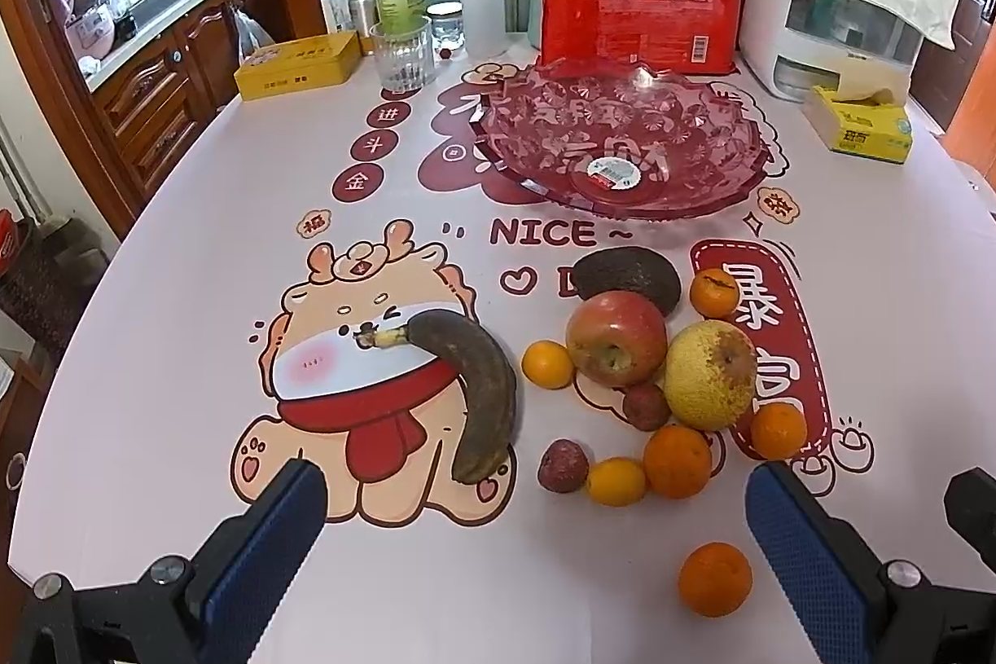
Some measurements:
Which direction, right or left from the camera's perspective, does the apple near column 616, row 341 travel if someone pushes it directly toward the blackened banana near column 445, row 334? Answer in JSON. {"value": "left"}
If a flashlight at the blackened banana near column 445, row 334 were aimed straight at the apple near column 616, row 341, which way across the photo would its beam point, left or right? Answer in JSON. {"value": "right"}
